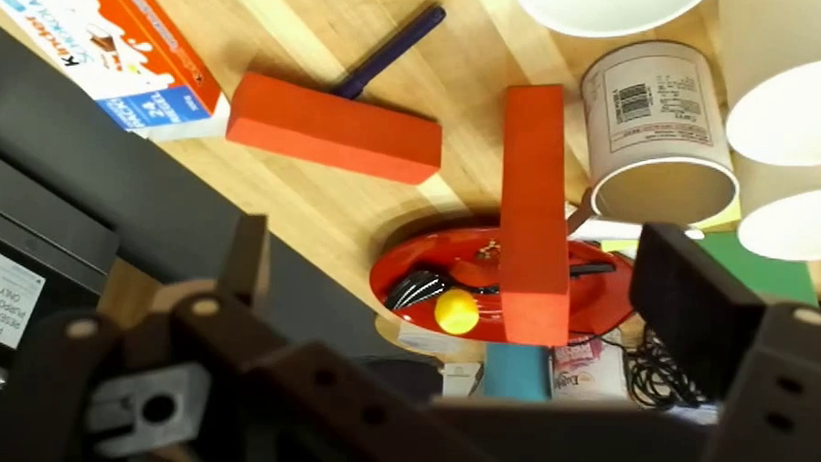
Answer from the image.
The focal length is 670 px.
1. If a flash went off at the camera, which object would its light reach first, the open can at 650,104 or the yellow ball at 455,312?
the open can
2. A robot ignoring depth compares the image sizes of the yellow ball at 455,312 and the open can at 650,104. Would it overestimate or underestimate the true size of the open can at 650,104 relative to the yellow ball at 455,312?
overestimate
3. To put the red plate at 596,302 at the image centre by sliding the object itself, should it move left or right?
left
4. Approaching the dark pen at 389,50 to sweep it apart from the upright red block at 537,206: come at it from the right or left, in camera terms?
right
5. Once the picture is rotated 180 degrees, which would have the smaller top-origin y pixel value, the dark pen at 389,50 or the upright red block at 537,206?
the upright red block
